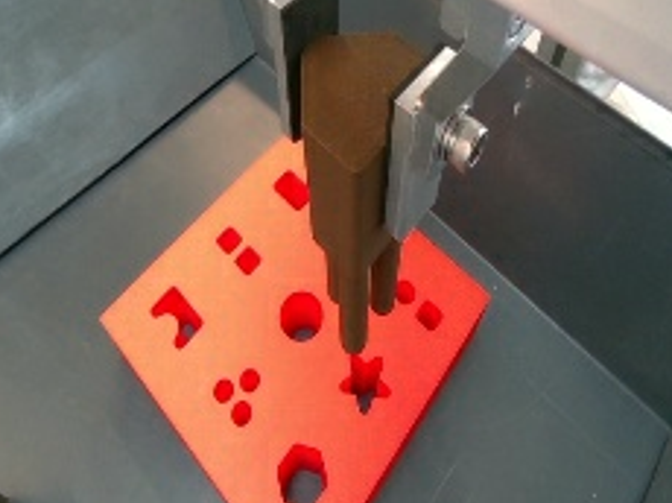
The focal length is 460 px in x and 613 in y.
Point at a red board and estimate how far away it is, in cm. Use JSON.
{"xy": [243, 320], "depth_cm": 36.9}
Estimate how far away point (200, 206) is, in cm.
48.3
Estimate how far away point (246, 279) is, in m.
0.386
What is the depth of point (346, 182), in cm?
12.4
